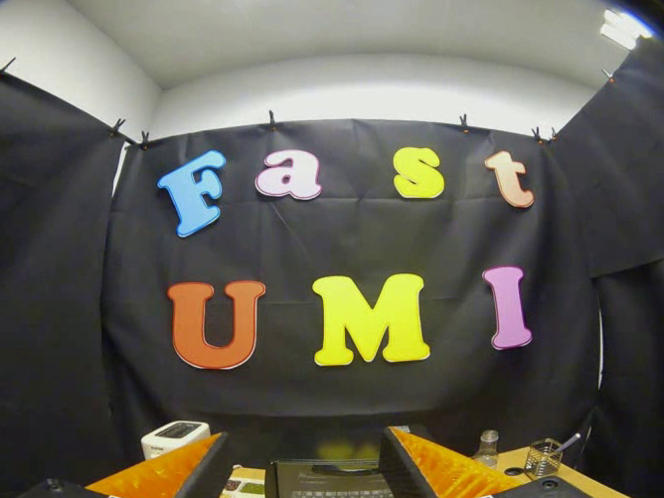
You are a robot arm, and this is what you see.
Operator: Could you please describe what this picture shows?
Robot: The picture shows large colourful letters mounted on a black fabric backdrop, with a gripper's orange fingers and a few tabletop items along the bottom edge.
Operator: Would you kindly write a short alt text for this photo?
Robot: Bright cut-out letters reading "Fast UMI" on a black curtain, seen from behind a gripper.
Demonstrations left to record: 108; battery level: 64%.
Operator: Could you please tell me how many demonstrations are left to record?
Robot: There are 108 demonstrations left to record.
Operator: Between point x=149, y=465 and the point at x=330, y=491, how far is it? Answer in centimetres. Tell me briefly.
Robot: Around 51.6cm, point to point.
